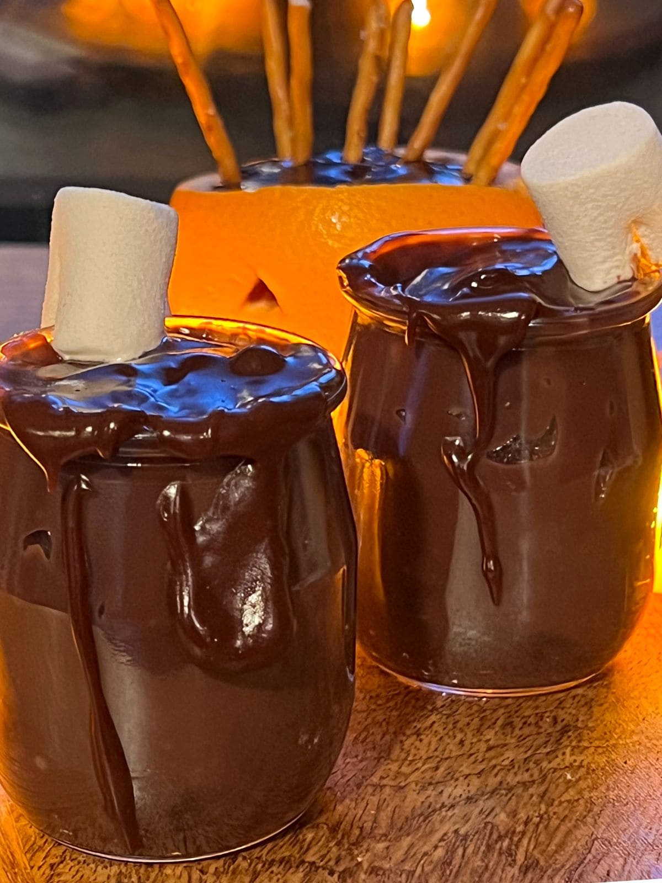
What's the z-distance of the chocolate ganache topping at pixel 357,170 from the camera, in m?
around 0.470 m
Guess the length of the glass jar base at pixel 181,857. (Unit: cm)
around 4.8 cm
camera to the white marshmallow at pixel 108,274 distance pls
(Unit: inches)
around 14.1 in
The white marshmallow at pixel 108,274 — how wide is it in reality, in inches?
around 0.9 in
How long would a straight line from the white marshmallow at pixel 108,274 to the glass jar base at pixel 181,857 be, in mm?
around 114 mm
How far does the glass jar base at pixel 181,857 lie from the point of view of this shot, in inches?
around 13.9 in
